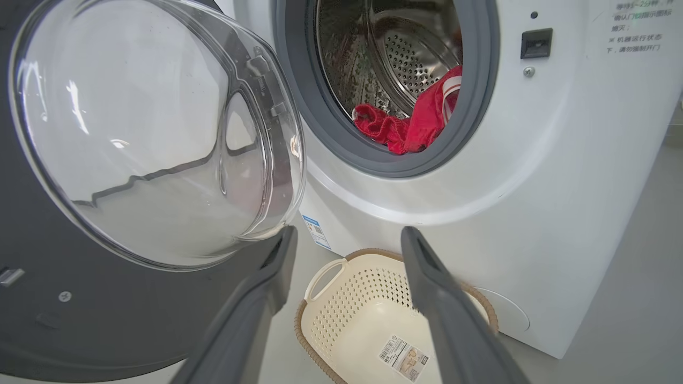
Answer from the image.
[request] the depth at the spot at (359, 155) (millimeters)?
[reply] 461 mm, roughly.
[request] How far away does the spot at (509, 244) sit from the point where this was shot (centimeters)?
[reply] Estimated at 33.3 cm.
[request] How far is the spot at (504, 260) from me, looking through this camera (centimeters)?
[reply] Roughly 35.3 cm from the viewpoint.
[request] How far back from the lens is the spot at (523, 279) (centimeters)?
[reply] I'd estimate 34.9 cm.
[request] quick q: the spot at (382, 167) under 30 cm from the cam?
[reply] Nope
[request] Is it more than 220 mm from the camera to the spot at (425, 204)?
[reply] Yep
